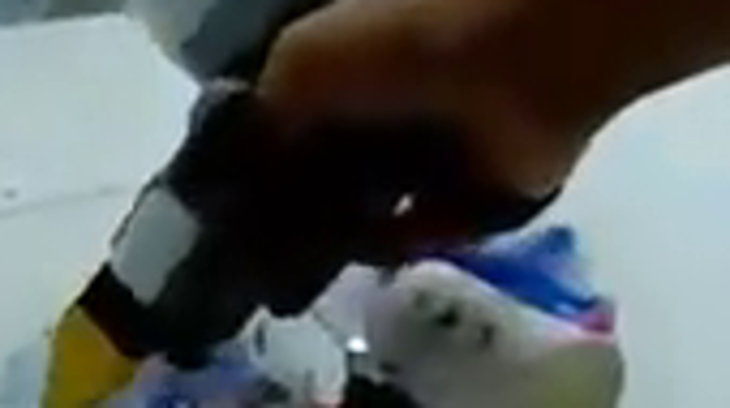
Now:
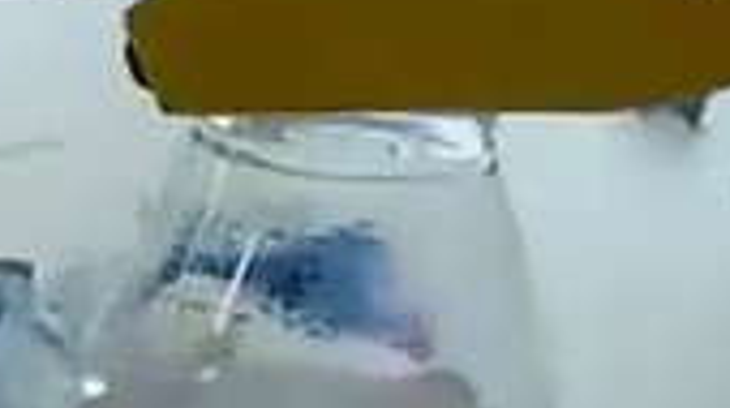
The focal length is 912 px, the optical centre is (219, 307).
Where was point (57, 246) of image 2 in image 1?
hidden
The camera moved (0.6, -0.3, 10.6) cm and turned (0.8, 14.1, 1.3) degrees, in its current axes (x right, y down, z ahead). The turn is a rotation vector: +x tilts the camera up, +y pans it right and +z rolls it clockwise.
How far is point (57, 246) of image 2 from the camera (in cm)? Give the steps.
In image 1: hidden, so can't triangulate
Depth by eye ≈ 42.9 cm
